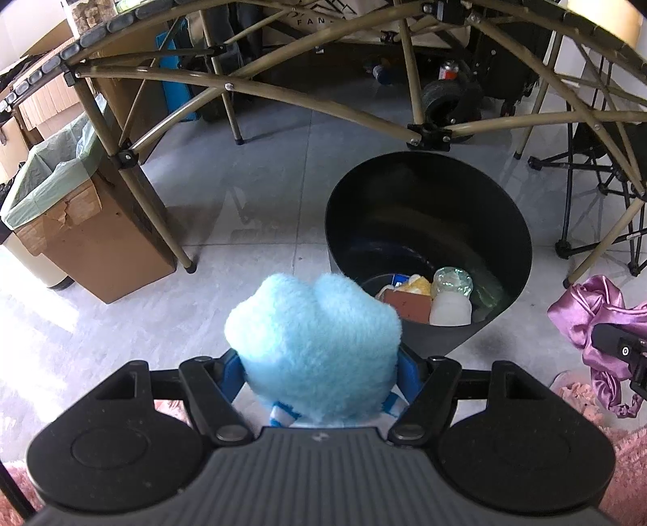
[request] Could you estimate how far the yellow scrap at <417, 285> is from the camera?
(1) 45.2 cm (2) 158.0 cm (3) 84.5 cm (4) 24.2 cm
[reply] 1
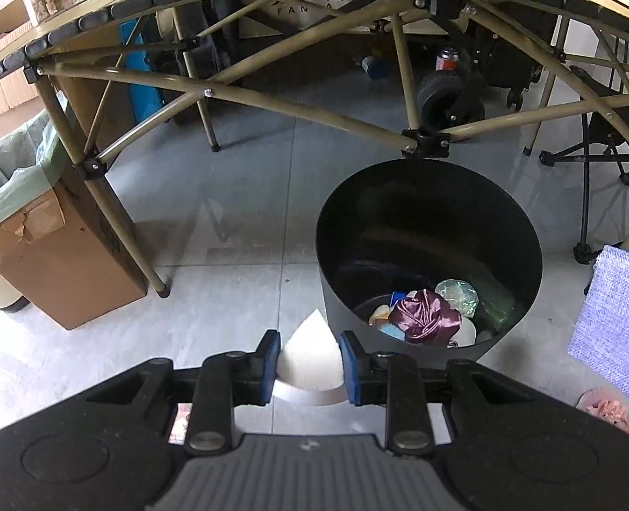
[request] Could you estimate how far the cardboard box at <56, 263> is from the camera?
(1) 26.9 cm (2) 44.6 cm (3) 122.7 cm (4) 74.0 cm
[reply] 2
